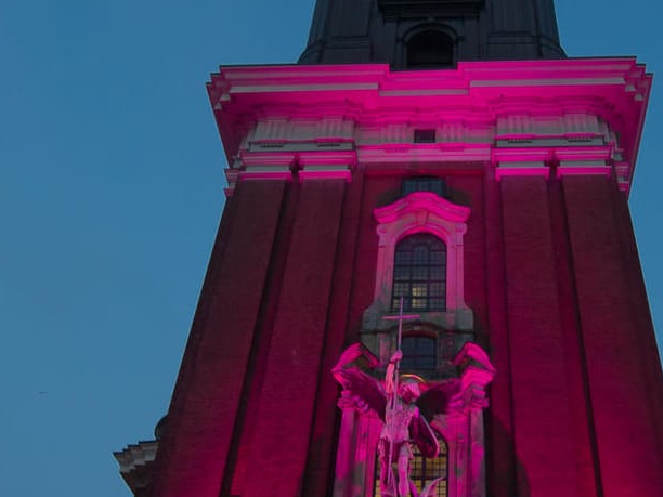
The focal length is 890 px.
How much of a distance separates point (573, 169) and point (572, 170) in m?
0.04

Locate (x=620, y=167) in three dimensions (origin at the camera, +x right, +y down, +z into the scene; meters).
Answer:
(6.06, -1.70, 18.28)

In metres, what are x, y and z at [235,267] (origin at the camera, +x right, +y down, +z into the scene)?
(-1.72, 0.38, 16.62)

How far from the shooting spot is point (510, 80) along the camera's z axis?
18601 mm

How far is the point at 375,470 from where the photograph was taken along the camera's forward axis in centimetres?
1329

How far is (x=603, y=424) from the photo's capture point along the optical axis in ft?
44.1

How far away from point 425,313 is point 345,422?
284cm

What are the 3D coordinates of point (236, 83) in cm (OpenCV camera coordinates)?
(-195, -346, 1943)

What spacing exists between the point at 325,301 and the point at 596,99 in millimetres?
7329

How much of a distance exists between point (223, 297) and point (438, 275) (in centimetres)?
400

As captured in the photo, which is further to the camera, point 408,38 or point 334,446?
point 408,38

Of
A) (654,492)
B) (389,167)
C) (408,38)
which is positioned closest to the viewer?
(654,492)

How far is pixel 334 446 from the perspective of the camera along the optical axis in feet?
45.8

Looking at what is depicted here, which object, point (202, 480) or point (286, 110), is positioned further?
point (286, 110)

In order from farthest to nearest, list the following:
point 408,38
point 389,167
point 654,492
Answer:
point 408,38 → point 389,167 → point 654,492

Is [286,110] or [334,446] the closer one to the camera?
[334,446]

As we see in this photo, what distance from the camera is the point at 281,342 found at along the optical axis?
1540 centimetres

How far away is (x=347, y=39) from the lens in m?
21.7

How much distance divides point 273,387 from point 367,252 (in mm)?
3534

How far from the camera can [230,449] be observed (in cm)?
1406

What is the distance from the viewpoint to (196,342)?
1586cm

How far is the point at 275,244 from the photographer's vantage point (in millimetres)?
17152

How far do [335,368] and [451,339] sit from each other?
2.11m
